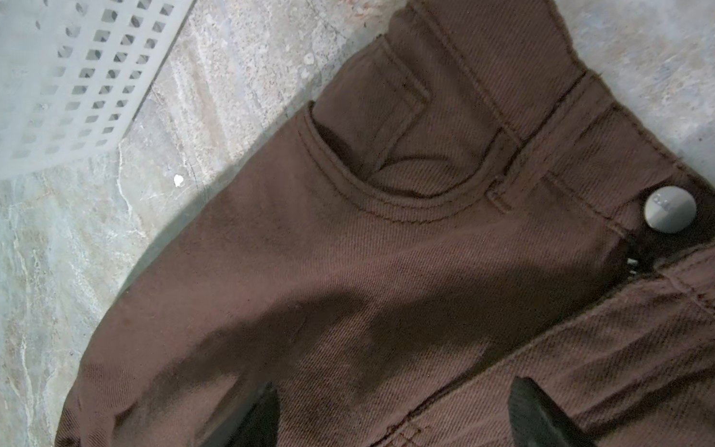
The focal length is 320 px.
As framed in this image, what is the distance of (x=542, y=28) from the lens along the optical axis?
0.10 meters

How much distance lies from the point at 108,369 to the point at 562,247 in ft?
1.01

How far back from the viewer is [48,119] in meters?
0.18

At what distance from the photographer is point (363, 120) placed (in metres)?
0.13

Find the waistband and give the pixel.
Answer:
[533,52]

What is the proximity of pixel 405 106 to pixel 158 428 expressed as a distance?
243mm

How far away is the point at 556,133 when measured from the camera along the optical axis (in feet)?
0.36

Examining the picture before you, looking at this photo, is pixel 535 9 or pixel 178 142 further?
pixel 178 142

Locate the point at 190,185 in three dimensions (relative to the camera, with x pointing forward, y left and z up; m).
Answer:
(0.228, 0.109, 0.024)

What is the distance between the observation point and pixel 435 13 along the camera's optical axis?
0.12m

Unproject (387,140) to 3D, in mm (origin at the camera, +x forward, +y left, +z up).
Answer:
(131, -13, 32)

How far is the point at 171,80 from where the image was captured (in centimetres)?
22.1

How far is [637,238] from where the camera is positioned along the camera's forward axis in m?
0.12

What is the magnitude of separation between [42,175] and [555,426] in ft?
1.26

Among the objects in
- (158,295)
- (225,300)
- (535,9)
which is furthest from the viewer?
(158,295)

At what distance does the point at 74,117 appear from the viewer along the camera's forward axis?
193 millimetres

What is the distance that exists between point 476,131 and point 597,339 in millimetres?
87

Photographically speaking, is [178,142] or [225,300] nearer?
[225,300]
